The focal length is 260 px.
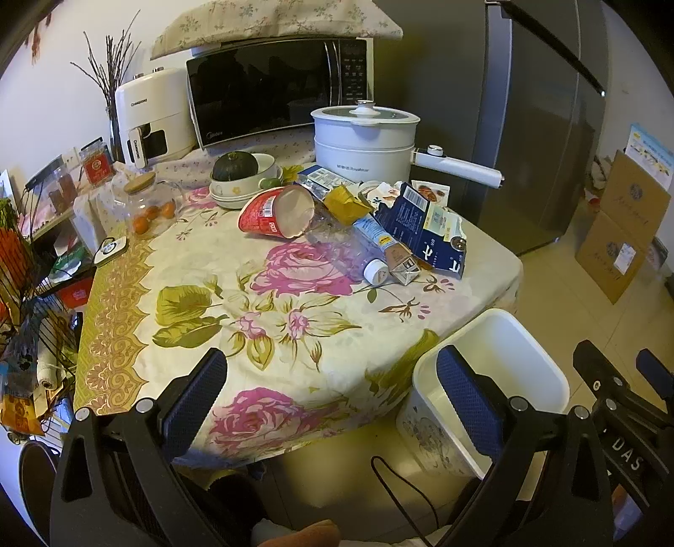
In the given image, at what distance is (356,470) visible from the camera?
16.66 inches

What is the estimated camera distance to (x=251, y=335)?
12.01 inches

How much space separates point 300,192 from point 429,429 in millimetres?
416

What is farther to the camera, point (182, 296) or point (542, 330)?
point (542, 330)

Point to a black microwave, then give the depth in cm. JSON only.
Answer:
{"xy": [277, 86], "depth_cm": 48.3}

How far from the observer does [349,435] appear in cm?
47.9

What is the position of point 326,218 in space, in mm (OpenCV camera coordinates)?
(-8, -99, 420)

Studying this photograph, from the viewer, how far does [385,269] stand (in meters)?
0.328

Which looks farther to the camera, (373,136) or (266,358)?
(373,136)

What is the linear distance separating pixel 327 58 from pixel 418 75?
0.933 ft

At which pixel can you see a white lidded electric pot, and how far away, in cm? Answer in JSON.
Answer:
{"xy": [364, 139], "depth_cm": 42.6}

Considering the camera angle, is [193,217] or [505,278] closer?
[505,278]

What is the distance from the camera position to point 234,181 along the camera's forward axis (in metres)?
0.460

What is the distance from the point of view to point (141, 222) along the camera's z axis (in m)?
0.475

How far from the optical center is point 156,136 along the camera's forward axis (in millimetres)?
508

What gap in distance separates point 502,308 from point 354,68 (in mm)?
647

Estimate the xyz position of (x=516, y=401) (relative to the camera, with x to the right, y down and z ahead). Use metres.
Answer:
(0.062, 0.041, 0.063)

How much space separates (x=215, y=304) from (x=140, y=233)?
0.348 meters

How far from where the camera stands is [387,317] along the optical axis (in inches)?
12.38
